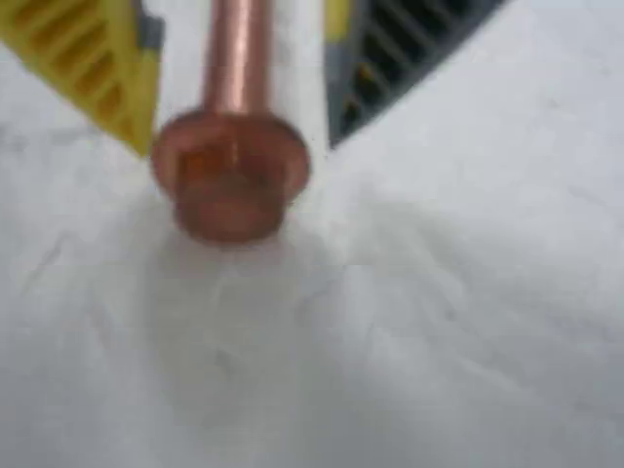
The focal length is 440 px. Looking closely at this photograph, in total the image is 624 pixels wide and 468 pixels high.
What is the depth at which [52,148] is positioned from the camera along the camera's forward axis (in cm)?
12.7

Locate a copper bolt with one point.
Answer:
(232, 184)

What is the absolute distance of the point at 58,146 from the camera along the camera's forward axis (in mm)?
126
